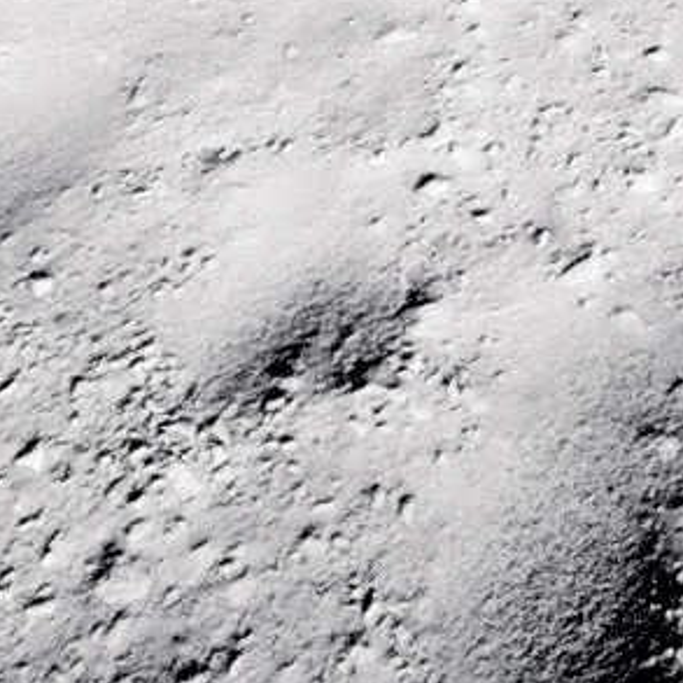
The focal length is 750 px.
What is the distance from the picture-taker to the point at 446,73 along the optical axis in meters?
2.48

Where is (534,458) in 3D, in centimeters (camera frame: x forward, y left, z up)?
(185, -49, -28)

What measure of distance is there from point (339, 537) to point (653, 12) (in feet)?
6.80

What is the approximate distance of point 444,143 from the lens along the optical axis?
2354mm

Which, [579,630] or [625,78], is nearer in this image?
[579,630]

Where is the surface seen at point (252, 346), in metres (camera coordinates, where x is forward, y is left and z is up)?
(2.17, 0.23, 0.00)

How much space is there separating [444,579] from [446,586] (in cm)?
2

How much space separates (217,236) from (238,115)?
49cm

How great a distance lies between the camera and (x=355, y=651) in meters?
1.74

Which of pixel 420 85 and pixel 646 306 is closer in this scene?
pixel 646 306

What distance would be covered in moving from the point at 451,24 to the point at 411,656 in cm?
204

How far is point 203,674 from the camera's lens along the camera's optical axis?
1808 mm

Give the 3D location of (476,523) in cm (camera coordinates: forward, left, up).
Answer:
(181, -33, -42)

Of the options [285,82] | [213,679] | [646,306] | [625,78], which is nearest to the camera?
[213,679]

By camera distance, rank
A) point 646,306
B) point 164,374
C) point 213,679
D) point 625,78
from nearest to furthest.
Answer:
1. point 213,679
2. point 646,306
3. point 164,374
4. point 625,78

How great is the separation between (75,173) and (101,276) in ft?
1.41

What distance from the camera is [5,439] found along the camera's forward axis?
2.19 metres

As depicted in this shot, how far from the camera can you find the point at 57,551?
2032mm

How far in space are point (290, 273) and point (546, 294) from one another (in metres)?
0.75

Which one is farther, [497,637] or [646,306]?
[646,306]

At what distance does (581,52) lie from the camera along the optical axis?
7.95 ft

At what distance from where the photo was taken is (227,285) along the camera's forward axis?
227cm

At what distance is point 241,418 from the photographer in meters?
2.09
